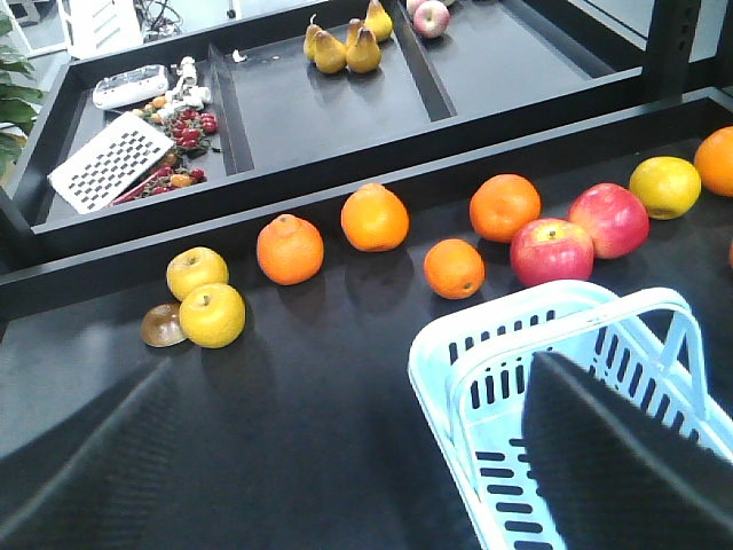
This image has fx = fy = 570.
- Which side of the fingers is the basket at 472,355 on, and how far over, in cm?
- right by 7.9 centimetres
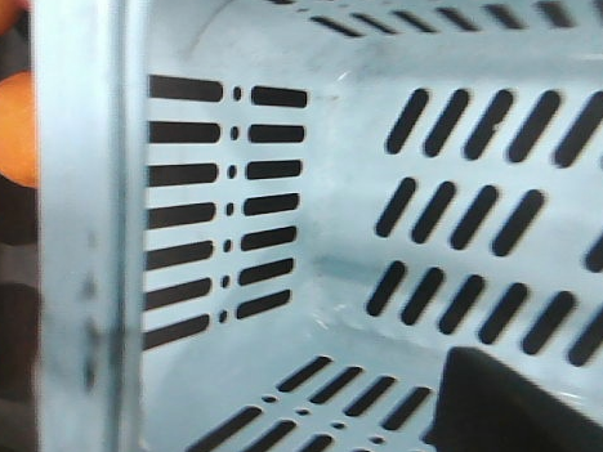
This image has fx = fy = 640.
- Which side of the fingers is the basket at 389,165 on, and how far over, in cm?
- right by 8.5 centimetres
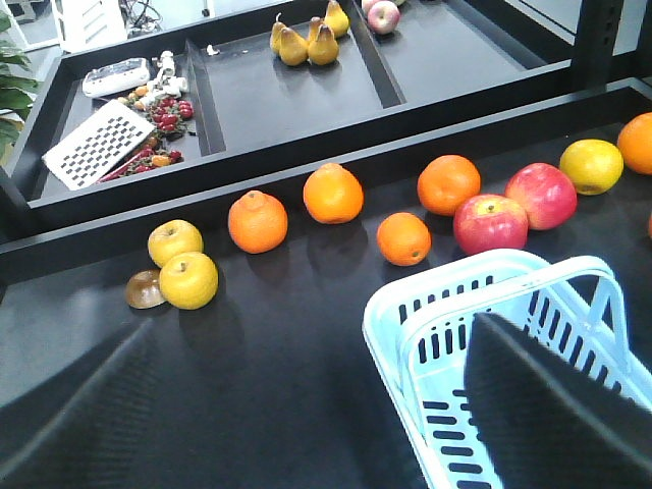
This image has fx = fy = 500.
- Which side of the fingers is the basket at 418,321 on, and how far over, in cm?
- right by 7.7 centimetres
